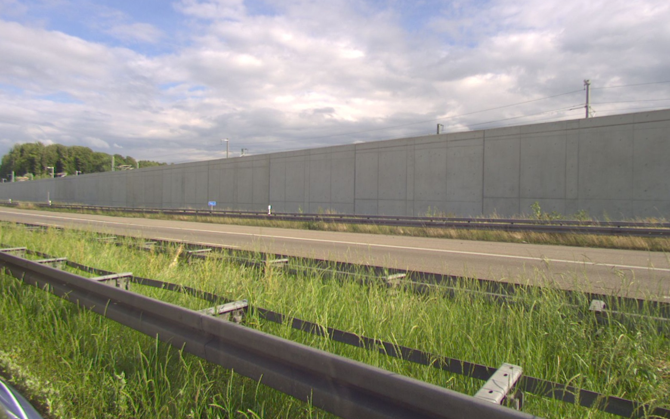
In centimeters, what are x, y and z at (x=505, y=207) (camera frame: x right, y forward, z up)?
(978, 2406, 12)

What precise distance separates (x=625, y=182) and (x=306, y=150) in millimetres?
22527

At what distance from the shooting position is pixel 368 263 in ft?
36.5

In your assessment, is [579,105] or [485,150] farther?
[579,105]

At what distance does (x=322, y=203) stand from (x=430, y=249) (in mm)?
19891

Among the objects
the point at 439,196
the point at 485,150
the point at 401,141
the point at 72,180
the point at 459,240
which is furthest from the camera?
the point at 72,180

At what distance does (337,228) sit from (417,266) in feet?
46.5

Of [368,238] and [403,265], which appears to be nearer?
[403,265]

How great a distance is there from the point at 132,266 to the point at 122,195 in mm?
58249

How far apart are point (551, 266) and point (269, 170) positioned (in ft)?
99.8

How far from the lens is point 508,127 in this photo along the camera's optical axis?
2385 cm

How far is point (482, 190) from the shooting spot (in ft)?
81.8

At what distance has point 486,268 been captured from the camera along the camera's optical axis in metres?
10.2

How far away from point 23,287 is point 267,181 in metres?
33.4

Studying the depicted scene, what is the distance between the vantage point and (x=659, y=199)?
19127 mm

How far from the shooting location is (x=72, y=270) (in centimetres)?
576

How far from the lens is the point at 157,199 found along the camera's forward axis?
52.8 m

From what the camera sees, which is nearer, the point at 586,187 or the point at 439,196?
the point at 586,187

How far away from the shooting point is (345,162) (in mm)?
32237

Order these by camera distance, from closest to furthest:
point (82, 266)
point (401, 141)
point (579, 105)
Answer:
point (82, 266) < point (401, 141) < point (579, 105)

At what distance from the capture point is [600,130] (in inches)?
814

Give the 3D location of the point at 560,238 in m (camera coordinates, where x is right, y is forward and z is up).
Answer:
(9.09, 16.90, -1.15)

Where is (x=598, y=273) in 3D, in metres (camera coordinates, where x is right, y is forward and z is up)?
(5.82, 9.24, -1.38)
